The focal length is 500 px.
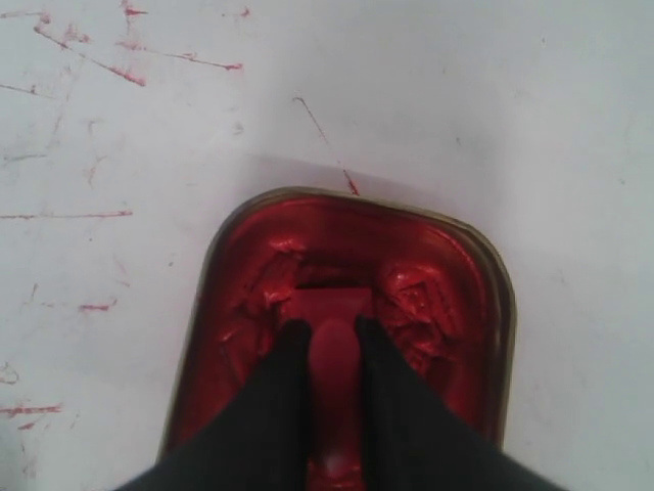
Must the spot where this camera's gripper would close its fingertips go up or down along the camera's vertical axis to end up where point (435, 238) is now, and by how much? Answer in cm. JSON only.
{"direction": "up", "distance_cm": 2.7}

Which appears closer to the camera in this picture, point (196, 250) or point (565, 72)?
point (196, 250)

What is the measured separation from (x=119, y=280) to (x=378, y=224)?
7.9cm

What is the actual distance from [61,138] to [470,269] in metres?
0.131

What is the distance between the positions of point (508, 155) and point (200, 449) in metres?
0.136

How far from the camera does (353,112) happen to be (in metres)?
0.166

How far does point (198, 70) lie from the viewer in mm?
166

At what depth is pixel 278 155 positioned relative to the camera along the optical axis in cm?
16.2

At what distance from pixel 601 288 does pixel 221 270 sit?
0.118 meters

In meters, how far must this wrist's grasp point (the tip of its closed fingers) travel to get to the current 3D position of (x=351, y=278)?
0.027

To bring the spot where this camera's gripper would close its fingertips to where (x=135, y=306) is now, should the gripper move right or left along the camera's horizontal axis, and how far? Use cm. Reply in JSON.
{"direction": "left", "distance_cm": 5.8}

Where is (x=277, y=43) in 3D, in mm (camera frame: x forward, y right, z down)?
(169, -16, -60)

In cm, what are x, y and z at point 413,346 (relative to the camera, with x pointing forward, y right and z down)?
(14.0, 2.4, 3.4)

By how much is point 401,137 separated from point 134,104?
0.087 m

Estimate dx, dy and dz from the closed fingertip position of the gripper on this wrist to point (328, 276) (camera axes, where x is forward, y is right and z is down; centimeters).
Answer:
(2.1, -0.1, -1.7)

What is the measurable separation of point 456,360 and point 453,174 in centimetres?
5.9

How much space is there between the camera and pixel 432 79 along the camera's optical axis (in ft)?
0.559

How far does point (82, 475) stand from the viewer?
141mm

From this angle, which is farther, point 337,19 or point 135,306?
point 337,19

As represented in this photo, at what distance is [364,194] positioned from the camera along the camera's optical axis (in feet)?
0.527

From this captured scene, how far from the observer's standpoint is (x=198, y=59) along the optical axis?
166 millimetres

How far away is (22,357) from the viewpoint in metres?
0.146

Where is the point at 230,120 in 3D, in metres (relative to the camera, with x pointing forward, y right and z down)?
(0.163, -0.031, -0.033)

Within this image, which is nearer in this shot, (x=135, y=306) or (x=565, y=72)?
(x=135, y=306)

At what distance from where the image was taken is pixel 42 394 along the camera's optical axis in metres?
0.144
